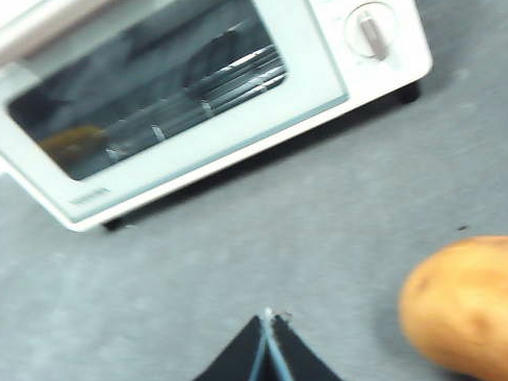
Relative to the end effector, the brown rounded potato at x=497, y=307 falls on the right.
